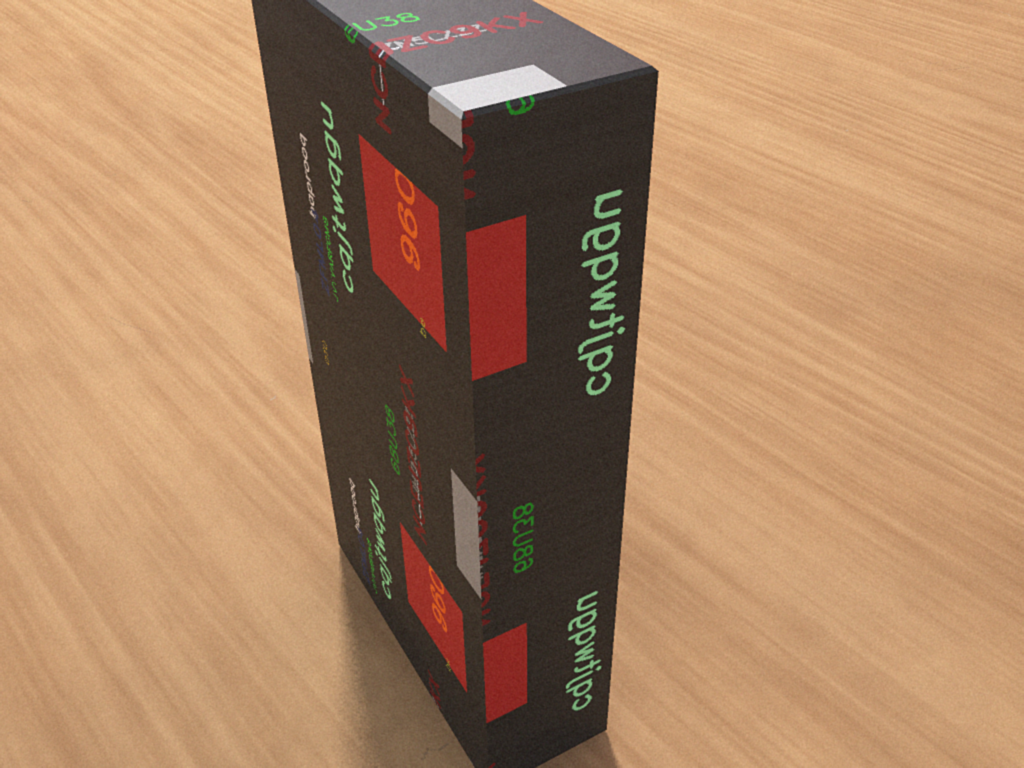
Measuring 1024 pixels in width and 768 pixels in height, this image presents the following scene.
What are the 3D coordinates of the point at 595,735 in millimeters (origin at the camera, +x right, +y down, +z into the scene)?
(22, 91, 273)

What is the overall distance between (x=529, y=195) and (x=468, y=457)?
0.054 meters

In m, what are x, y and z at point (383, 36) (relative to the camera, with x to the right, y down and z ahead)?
(-0.022, -0.058, 0.176)

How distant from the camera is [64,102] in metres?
0.601

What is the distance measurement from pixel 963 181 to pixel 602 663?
0.367 metres

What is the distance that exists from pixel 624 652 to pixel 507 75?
184 mm

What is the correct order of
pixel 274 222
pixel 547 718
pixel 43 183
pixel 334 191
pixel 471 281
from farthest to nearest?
pixel 43 183, pixel 274 222, pixel 547 718, pixel 334 191, pixel 471 281

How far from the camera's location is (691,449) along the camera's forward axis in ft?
1.186

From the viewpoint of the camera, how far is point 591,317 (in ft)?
0.615

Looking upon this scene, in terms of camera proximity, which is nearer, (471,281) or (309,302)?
(471,281)

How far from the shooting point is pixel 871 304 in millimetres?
431

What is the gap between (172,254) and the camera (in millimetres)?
467

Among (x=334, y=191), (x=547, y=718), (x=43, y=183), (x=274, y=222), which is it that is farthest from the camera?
(x=43, y=183)

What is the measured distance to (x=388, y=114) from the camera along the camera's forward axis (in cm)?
17.5

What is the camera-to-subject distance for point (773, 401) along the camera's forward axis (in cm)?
38.2

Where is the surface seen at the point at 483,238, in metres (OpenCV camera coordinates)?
(-0.004, -0.023, 0.165)

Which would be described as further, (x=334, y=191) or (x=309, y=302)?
(x=309, y=302)

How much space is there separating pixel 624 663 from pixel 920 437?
5.73 inches

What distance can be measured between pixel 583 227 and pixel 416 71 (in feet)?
0.121

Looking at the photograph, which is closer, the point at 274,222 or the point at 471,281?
the point at 471,281

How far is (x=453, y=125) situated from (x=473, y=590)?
10.3 cm

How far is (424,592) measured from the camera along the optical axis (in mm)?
254

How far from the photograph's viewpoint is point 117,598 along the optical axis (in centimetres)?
31.2
